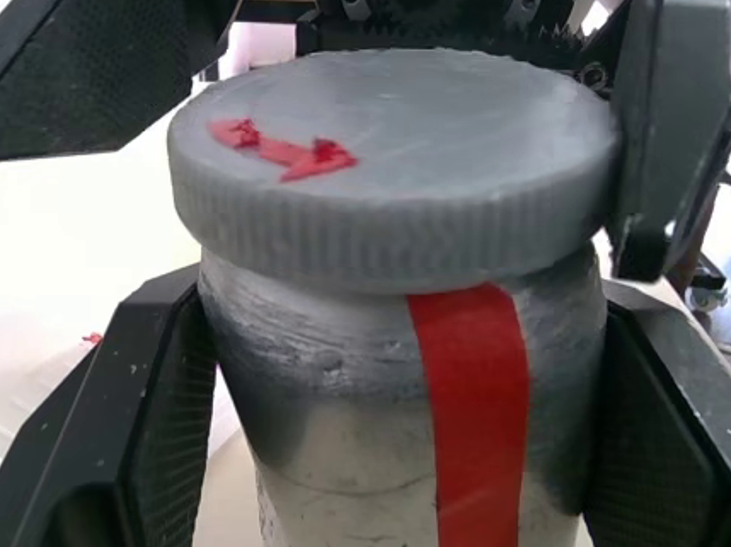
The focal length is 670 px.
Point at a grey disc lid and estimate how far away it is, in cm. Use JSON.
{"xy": [481, 181], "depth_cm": 5.9}
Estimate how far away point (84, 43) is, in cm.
8.3
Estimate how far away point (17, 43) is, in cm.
7.5
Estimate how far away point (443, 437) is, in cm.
6.7
